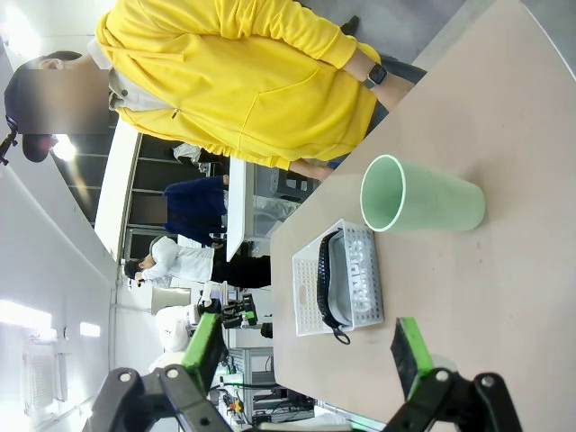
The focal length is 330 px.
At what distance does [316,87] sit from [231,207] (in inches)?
69.30

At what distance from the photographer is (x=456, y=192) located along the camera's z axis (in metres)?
0.353

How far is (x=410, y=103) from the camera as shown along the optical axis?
1.775 feet

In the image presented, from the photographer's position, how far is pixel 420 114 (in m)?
0.515

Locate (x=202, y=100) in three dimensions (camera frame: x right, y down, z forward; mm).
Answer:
(-190, -270, 665)

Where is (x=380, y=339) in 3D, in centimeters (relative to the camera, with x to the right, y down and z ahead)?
(17.5, 22.2, 58.2)

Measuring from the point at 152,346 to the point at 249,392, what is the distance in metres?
3.695

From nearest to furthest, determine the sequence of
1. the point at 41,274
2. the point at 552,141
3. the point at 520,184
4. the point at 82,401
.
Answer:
1. the point at 552,141
2. the point at 520,184
3. the point at 41,274
4. the point at 82,401

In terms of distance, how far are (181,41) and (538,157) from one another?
657mm

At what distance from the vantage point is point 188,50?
1.925 ft

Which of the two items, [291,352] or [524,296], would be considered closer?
[524,296]

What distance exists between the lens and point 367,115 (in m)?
0.773

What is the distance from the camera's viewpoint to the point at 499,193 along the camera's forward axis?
14.18 inches

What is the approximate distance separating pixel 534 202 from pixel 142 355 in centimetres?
592.0

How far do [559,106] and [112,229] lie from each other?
571.4 centimetres

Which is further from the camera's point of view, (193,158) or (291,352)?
(193,158)

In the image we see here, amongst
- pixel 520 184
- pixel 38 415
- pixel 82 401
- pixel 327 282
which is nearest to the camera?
pixel 520 184

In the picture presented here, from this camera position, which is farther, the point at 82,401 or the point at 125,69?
the point at 82,401

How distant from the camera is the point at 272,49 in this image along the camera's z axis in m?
0.624

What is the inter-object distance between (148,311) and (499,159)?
5855 millimetres

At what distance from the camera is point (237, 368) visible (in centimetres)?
243.2

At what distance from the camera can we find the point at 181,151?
499.6 cm

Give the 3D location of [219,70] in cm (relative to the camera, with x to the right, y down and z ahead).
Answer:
(-14.4, -31.7, 61.8)
